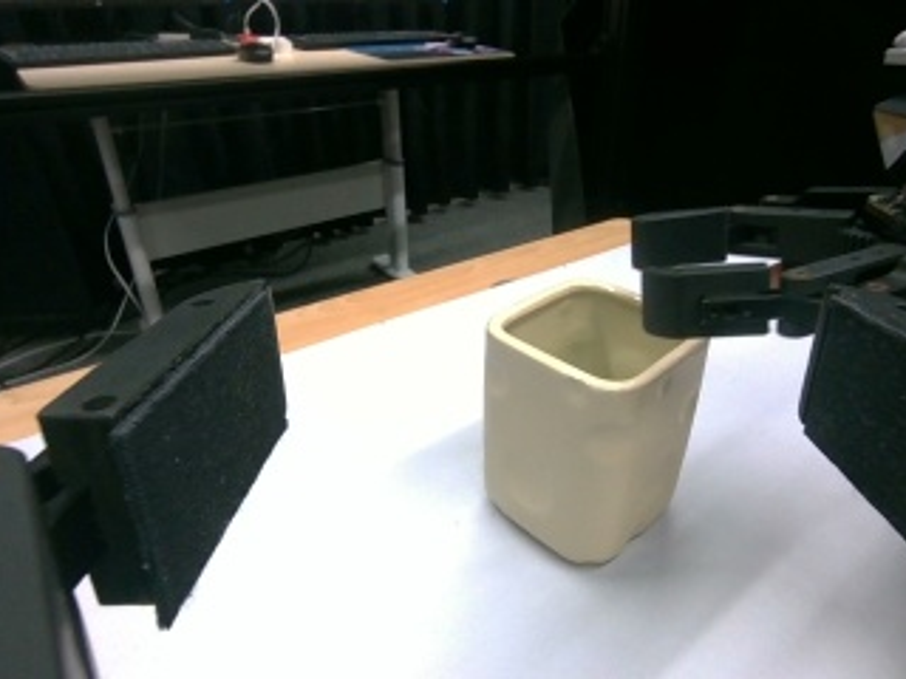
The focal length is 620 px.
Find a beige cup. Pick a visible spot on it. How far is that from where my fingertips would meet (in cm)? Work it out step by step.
Where the fingertips would meet: pixel (553, 351), depth ~ 11.2 cm
Beige cup: pixel (593, 383), depth ~ 23.9 cm
Ahead = object depth - fingertip depth = 23.9 - 11.2 = 12.7 cm
Right of the fingertips ~ 2.7 cm
Down from the fingertips ~ 1.5 cm
Straight-line distance = sqrt(ahead**2 + right**2 + down**2) = sqrt(12.7**2 + 2.7**2 + 1.5**2) = 13.1 cm
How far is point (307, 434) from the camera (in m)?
0.378
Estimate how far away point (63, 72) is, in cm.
110.0
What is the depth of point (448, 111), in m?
2.443
